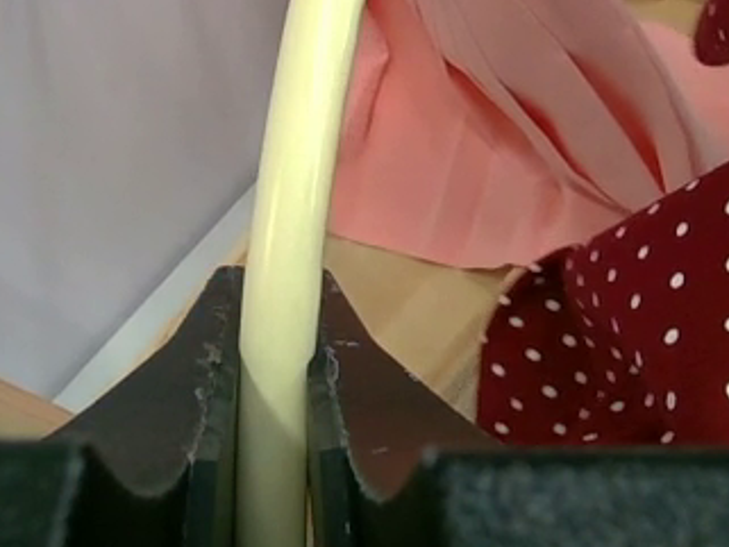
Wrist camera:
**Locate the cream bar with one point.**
[300, 173]

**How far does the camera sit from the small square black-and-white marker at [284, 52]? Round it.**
No small square black-and-white marker visible

